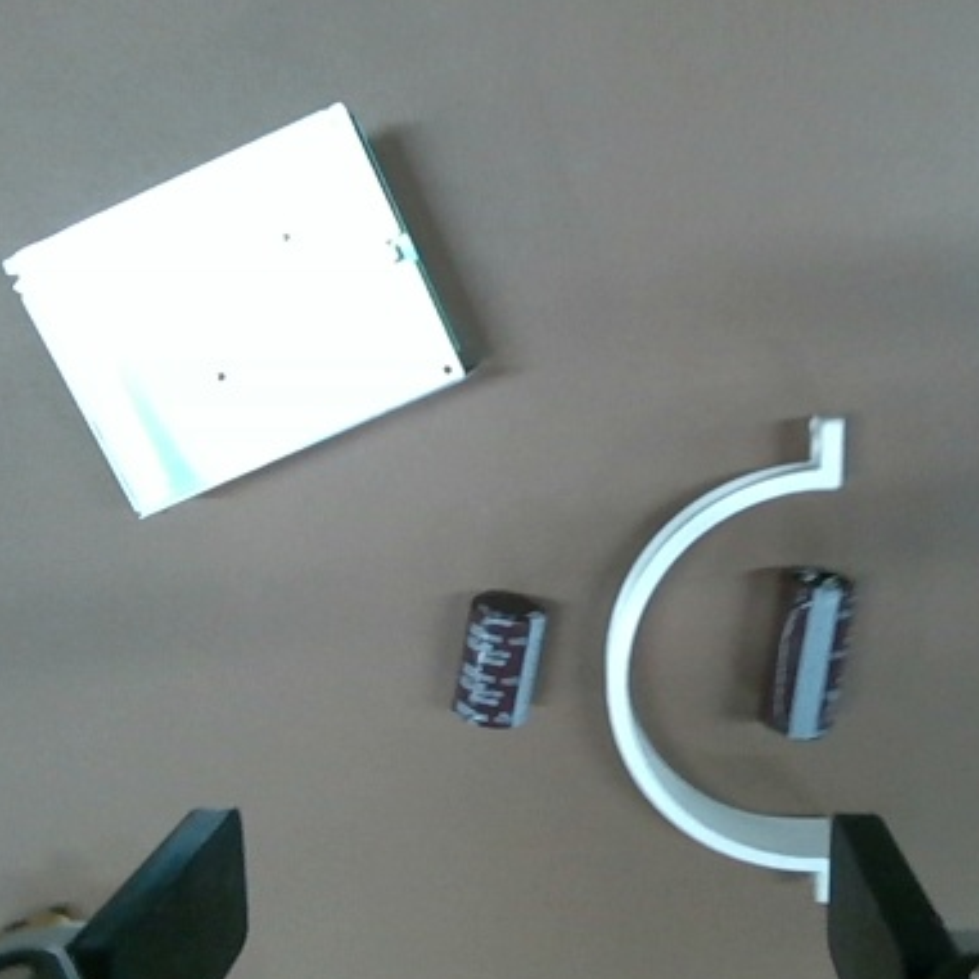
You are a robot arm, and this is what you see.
The TCP must translate sideways to align with the capacitor located at 502,623, by 1.0 in left.
Distance from the fingertips to the white curved bracket located at 777,841: 10.7 in.
The approach depth from the fingertips to the capacitor located at 502,623 is about 8.3 in.
